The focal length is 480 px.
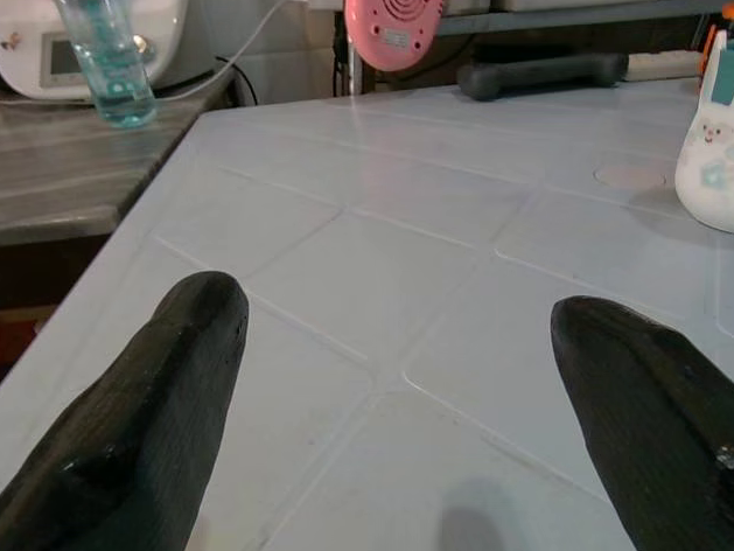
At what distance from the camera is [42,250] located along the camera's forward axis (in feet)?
1.194

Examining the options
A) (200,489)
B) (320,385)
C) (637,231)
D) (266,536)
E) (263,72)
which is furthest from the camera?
(263,72)

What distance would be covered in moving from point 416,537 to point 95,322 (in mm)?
189

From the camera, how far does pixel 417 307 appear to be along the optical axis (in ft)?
0.737

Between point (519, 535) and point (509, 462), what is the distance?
2.4 centimetres

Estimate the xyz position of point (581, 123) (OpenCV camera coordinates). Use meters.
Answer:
(0.207, -0.147, 0.451)

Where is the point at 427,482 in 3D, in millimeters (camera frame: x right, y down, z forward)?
(19, 65, 148)

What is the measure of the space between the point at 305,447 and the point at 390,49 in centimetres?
50.1

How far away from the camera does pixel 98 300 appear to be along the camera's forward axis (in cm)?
25.2

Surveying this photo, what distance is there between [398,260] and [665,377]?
0.198 meters

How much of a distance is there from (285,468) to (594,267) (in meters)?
0.183

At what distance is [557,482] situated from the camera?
0.474 feet

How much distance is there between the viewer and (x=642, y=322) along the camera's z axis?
79 mm

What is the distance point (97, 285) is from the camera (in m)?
0.267

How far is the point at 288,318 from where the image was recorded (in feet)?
0.738

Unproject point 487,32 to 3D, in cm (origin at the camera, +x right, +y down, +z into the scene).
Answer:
(15.4, -31.3, 60.1)

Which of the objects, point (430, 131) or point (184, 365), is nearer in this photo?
point (184, 365)

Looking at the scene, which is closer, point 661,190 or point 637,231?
point 637,231

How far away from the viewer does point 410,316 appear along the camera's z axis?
0.219 metres

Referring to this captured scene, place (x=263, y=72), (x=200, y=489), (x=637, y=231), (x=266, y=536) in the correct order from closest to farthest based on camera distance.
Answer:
(x=200, y=489)
(x=266, y=536)
(x=637, y=231)
(x=263, y=72)

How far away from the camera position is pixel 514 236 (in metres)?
0.276

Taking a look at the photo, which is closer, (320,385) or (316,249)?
(320,385)

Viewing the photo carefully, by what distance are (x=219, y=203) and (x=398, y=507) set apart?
10.73 inches
